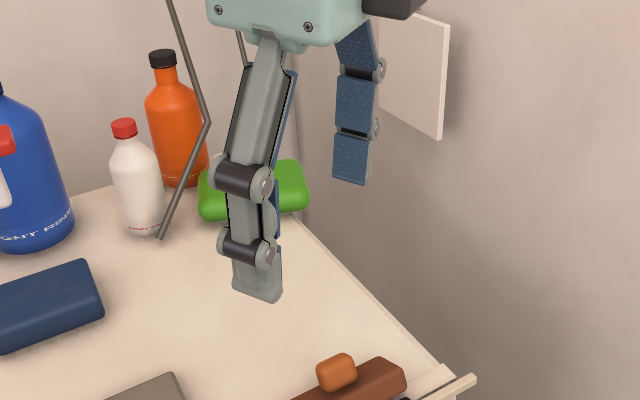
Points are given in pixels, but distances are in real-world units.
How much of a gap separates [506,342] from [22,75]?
1.148 meters

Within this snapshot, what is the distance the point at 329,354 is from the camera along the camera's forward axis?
0.682 m

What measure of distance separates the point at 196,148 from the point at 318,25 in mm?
676

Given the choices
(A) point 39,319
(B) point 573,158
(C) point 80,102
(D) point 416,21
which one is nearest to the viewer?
(A) point 39,319

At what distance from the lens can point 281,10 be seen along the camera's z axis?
0.229 m

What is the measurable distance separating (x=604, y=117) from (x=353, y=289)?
0.405m

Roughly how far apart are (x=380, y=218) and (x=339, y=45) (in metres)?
1.084

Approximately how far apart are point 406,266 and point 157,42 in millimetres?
789

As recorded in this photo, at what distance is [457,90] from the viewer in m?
1.015

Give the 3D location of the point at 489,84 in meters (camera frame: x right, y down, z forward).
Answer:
(0.275, -0.187, 0.942)

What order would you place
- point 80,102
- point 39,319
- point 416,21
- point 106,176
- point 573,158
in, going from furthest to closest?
point 106,176, point 80,102, point 416,21, point 573,158, point 39,319

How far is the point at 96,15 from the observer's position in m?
1.276

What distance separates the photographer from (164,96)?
0.930 metres

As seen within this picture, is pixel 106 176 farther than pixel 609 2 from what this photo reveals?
Yes

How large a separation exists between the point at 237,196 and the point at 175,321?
0.530 meters

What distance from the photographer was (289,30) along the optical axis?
0.763ft

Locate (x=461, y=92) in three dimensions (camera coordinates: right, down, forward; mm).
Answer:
(245, -186, 1007)

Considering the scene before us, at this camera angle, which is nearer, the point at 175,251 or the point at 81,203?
the point at 175,251

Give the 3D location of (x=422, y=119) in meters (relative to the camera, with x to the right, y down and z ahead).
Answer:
(0.181, -0.142, 1.026)

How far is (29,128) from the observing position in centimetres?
80.4

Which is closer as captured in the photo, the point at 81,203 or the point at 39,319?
the point at 39,319

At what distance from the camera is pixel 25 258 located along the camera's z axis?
0.865 m

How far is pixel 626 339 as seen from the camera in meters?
0.857
